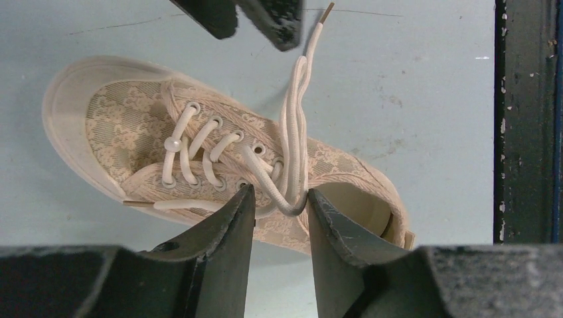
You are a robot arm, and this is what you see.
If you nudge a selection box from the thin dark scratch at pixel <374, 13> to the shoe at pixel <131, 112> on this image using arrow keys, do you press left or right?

Left

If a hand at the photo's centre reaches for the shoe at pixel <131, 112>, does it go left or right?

Left

